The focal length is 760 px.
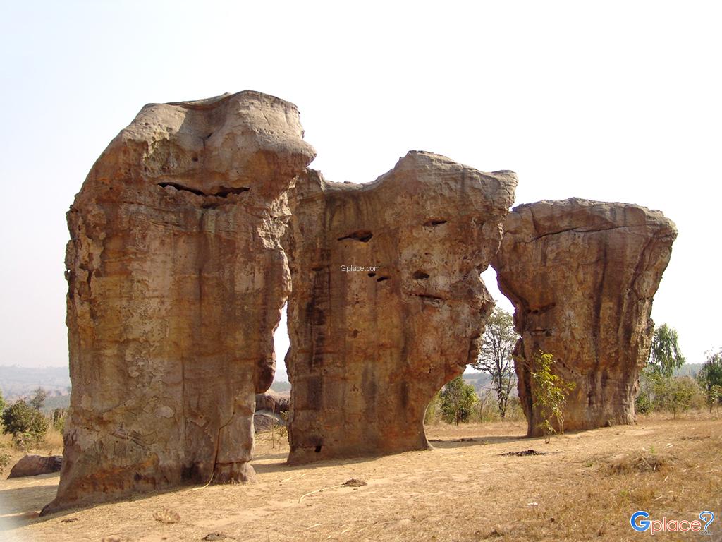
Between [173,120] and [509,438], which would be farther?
[509,438]

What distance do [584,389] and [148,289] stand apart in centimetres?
1017

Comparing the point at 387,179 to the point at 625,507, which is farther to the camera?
the point at 387,179

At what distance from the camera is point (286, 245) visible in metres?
12.8

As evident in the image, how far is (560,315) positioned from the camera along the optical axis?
1587 cm

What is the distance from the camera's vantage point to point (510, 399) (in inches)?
1188

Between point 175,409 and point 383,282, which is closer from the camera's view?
point 175,409

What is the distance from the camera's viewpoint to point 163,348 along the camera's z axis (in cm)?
892

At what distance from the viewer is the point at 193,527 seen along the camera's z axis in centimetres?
711

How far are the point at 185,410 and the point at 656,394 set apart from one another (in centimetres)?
1934

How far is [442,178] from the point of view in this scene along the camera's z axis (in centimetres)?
1241

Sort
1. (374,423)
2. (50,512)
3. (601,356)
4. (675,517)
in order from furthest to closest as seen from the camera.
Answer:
(601,356), (374,423), (50,512), (675,517)

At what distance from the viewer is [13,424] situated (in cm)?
1925

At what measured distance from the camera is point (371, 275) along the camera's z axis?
12922 millimetres

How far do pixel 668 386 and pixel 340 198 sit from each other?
15398 millimetres

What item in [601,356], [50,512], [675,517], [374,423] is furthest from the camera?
[601,356]

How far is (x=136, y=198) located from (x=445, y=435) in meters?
11.1

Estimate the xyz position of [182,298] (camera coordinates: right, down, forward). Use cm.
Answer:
(-215, 33, 909)

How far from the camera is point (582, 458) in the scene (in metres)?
9.80

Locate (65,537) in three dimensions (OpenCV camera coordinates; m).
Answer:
(-2.69, 2.42, 6.87)

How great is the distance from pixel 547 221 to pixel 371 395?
612 cm

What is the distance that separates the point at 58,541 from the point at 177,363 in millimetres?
2695

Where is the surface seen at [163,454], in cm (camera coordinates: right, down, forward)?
(-228, 211, 874)
